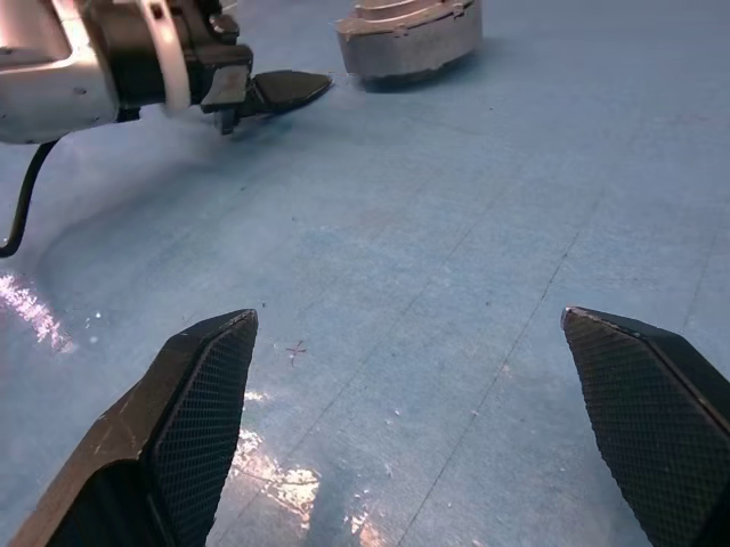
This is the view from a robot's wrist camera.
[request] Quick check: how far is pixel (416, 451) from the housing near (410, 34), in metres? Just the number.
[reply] 0.249
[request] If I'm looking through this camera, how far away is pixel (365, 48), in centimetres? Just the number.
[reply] 29.2
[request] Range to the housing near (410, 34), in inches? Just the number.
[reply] 10.9
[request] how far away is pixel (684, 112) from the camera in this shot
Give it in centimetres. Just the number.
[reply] 22.5
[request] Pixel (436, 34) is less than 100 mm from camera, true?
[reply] No.
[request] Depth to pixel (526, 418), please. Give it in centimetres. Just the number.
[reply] 13.1
